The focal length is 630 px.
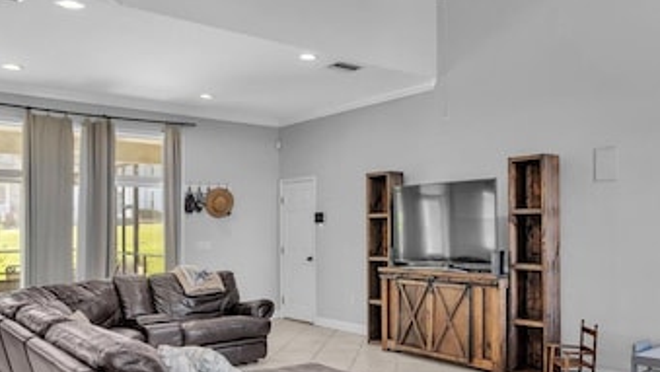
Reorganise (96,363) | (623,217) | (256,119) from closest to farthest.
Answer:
(96,363) → (623,217) → (256,119)

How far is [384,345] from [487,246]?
1701mm

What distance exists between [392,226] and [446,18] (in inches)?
87.1

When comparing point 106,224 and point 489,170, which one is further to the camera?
point 106,224

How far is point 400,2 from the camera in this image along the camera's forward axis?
609 centimetres

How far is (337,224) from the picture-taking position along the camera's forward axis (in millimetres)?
7890

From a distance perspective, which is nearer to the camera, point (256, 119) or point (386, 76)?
point (386, 76)

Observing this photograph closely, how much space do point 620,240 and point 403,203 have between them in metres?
2.29

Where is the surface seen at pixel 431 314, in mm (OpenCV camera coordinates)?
(990, 1249, 5940)

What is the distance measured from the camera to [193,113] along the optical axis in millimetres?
8276

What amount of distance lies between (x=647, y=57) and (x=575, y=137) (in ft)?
2.77

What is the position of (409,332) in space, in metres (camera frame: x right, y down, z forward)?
(0.82, 1.48, 6.20)

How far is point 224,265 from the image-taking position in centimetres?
839

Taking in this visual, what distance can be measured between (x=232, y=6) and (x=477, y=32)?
2.46 meters

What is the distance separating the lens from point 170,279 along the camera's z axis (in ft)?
21.7

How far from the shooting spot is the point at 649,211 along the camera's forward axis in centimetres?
463

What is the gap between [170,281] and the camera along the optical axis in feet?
21.6

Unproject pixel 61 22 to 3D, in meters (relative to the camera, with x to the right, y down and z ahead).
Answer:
(-1.93, -1.18, 4.95)

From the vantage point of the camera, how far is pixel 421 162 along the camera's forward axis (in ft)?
22.1

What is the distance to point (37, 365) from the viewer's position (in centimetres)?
319

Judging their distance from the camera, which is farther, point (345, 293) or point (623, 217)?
point (345, 293)

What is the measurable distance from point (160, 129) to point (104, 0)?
12.2 feet

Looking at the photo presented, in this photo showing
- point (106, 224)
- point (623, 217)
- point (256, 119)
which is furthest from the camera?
point (256, 119)
